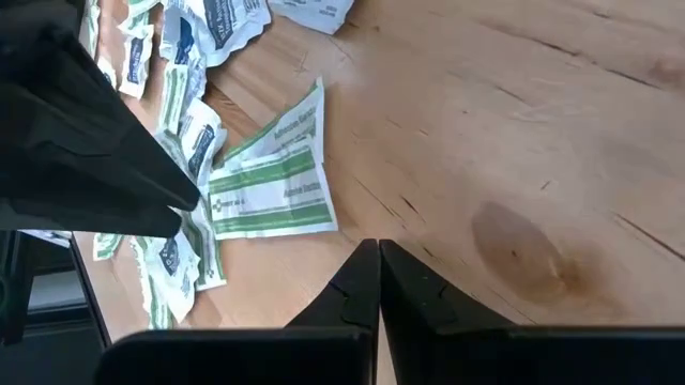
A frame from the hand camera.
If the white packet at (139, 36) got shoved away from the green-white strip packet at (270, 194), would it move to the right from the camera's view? no
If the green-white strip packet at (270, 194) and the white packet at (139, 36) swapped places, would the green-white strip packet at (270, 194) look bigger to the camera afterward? no
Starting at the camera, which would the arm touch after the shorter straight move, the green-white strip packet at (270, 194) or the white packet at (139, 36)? the green-white strip packet
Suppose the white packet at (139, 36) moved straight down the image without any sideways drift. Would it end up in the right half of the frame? no
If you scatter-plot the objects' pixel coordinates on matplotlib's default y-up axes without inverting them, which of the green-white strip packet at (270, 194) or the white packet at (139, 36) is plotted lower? the white packet
